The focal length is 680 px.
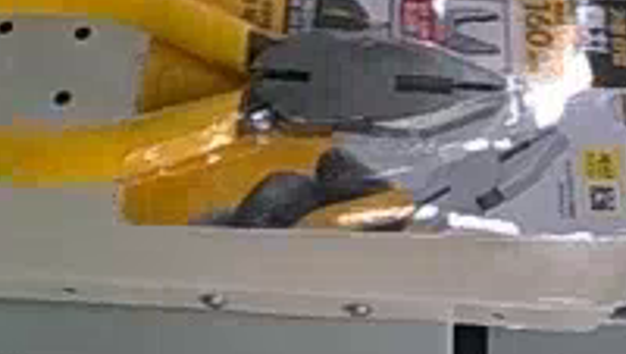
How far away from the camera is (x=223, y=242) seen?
0.241 meters

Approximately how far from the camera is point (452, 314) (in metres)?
0.237

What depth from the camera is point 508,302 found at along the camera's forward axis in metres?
0.226

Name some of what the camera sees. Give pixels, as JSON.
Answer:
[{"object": "pliers", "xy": [342, 89]}]

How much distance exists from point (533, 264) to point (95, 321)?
0.155 m

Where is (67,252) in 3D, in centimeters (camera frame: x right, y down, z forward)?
(-8.0, 2.5, 24.3)

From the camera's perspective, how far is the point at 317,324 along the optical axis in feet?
0.827

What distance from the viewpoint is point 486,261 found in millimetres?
232

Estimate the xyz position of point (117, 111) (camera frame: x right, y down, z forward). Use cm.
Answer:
(-7.0, -2.4, 26.3)

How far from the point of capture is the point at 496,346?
274 millimetres

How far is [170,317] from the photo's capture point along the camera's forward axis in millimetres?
255

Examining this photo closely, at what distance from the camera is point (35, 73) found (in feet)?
0.891

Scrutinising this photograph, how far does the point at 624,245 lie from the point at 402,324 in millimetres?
86

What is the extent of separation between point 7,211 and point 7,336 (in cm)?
4.4
